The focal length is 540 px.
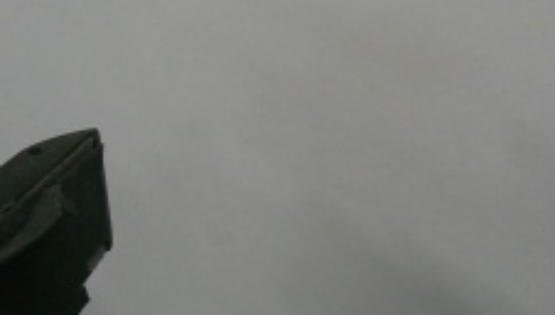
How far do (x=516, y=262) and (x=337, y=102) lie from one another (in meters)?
0.068

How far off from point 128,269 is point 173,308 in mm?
17

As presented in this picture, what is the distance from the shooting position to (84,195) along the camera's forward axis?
0.081 metres

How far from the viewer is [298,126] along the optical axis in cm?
16.3

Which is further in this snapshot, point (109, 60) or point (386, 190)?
point (109, 60)

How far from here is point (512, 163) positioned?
5.90 inches

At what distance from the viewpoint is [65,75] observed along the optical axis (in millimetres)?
182

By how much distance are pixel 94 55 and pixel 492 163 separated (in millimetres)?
134

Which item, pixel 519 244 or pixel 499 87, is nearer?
pixel 519 244

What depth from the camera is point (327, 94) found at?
0.550 feet

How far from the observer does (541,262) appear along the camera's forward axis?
136mm

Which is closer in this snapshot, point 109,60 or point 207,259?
point 207,259

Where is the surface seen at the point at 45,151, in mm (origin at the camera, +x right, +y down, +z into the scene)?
(-34, -1, 81)

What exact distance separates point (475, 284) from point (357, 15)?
96mm

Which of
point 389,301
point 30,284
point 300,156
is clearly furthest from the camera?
point 300,156

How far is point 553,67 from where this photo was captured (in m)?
0.163

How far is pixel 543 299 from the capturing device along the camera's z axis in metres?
0.132

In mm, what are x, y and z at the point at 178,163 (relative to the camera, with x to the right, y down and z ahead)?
(-29, 2, 161)

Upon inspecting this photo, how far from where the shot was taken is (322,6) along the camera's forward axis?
0.185 meters

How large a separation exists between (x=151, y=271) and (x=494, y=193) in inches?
3.78

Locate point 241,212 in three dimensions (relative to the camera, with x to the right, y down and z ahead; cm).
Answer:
(-1.0, 1.5, 15.2)

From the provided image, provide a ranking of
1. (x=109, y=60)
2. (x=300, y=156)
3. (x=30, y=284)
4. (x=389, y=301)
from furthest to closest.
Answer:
1. (x=109, y=60)
2. (x=300, y=156)
3. (x=389, y=301)
4. (x=30, y=284)

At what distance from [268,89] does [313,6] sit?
0.127 ft
